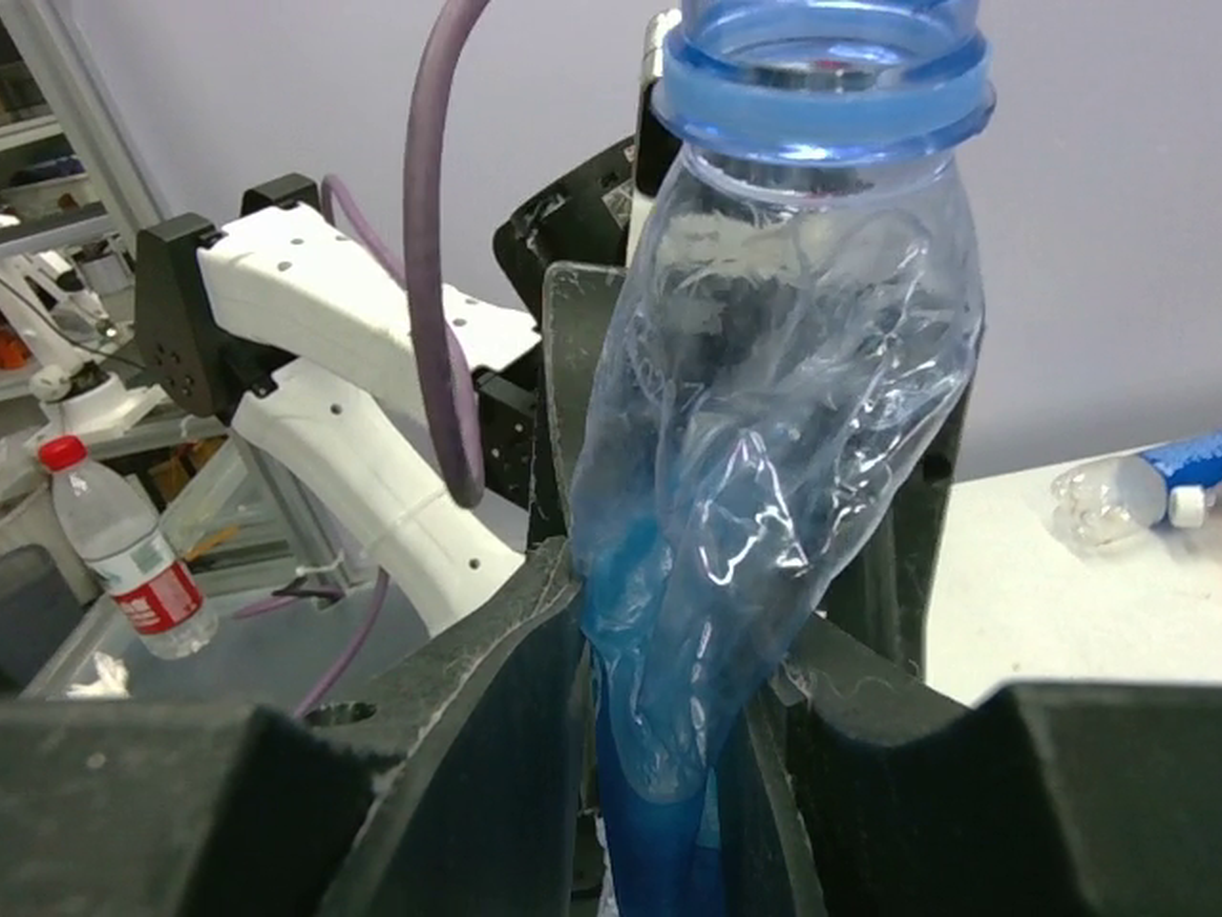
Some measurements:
Query: How much does the red-labelled bottle near [107, 514] measure along its longest side?
[A] 39.2 centimeters
[B] 23.2 centimeters
Result: [B]
Query: Camera-wise, the white cap near [1186, 501] or the red-labelled bottle near [107, 514], which is closer?
[A] the red-labelled bottle
[B] the white cap
Result: [B]
